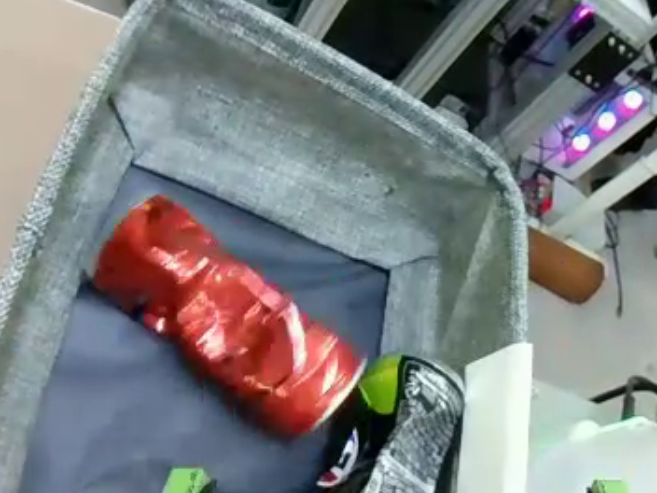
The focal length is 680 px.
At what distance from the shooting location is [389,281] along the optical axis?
396 mm

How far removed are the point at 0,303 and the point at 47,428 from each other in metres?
0.100

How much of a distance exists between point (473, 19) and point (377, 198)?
1078 mm

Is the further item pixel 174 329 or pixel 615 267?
pixel 615 267

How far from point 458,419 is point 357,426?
5.2cm

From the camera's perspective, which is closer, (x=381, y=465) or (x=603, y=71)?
(x=381, y=465)

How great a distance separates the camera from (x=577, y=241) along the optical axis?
6.280 feet

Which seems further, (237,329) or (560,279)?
(560,279)

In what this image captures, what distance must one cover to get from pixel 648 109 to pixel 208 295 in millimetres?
1773

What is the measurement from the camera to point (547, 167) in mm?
1854

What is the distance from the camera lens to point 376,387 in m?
0.312

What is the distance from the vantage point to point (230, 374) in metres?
0.295

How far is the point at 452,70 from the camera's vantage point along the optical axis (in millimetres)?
1672

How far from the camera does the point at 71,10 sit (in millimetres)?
393

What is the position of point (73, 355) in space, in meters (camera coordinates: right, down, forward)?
(-0.117, 0.048, 0.293)

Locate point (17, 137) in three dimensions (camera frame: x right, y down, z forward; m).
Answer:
(-0.167, -0.062, 0.338)

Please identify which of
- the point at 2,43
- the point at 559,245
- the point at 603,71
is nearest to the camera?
the point at 2,43

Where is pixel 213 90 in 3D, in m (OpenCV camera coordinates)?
(-0.058, -0.080, 0.336)

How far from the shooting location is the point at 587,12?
4.367ft

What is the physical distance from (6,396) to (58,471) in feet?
0.132

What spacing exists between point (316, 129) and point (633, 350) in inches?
70.52

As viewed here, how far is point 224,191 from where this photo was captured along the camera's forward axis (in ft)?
1.197

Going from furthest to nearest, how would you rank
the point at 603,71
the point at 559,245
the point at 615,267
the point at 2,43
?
the point at 615,267, the point at 559,245, the point at 603,71, the point at 2,43
